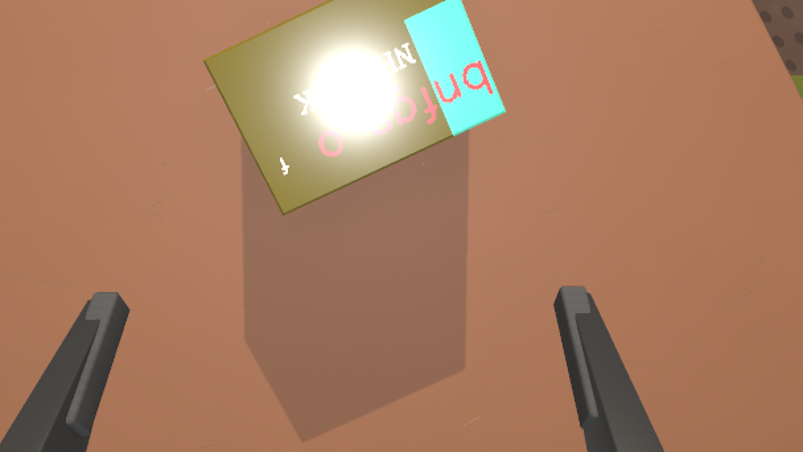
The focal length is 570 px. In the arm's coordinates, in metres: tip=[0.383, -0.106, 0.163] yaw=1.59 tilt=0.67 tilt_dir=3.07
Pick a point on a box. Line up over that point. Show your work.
Box: pixel (355, 85)
Where the gripper would land if lowered vertically: (346, 196)
Offset right in the picture ≈ 0.005 m
Offset up in the picture ≈ 0.046 m
Picture right, in the arm's axes = (cos(yaw), sin(yaw)) = (cos(1.59), sin(1.59)) = (-0.019, 1.000)
Picture up, in the arm's axes = (-sin(yaw), cos(yaw)) = (-1.000, -0.019)
Move = offset right * picture right + offset up * picture up = 0.005 * (-0.019, 1.000) + 0.046 * (-1.000, -0.019) = (-0.046, 0.004) m
Goal = tip + move = (0.383, -0.106) + (-0.046, 0.004) = (0.337, -0.102) m
Distance to move = sqrt((-0.046)^2 + 0.004^2) = 0.046 m
Already lined up (within 0.02 m)? 0.046 >= 0.02, so no
